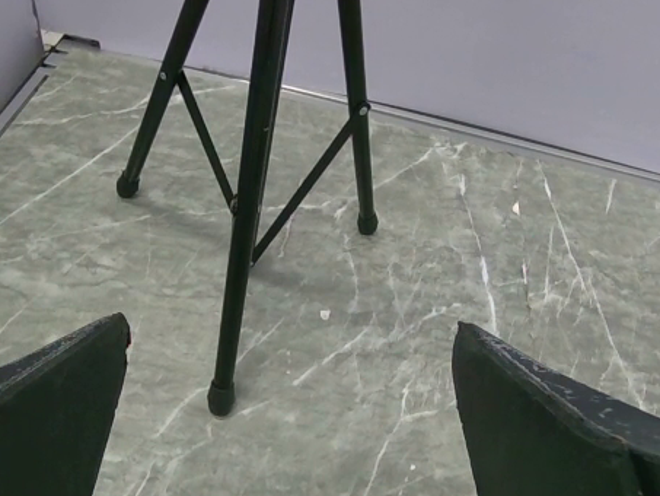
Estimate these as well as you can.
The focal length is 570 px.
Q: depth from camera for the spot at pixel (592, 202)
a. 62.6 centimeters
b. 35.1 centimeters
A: a.
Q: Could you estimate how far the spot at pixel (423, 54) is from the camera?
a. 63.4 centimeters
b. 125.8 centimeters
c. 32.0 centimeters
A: a.
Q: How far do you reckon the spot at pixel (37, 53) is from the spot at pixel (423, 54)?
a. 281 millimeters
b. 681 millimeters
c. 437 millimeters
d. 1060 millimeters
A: c.
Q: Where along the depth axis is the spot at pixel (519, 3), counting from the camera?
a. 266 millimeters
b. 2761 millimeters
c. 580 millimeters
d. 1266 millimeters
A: c.
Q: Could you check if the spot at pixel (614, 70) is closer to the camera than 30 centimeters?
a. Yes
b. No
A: b.
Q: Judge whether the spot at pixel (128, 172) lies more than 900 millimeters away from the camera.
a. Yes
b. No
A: b.
